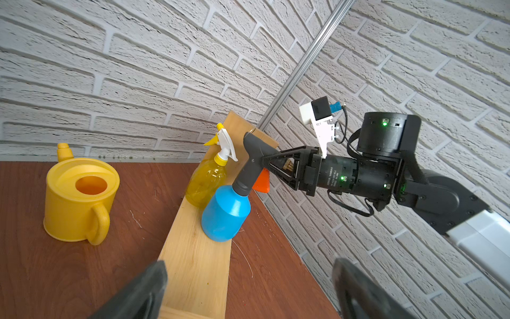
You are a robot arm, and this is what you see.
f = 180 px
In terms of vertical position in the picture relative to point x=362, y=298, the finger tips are further up.
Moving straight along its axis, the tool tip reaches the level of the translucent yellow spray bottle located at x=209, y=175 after 31.6 cm.
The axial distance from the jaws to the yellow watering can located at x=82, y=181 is 20.4 cm.
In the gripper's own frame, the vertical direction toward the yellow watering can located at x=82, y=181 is down.
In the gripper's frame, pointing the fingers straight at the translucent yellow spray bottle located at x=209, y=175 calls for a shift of 10.0 cm to the left and 13.2 cm down.
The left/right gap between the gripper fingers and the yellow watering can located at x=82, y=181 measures 29.4 cm to the left.
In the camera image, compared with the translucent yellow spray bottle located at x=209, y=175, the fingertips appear lower.
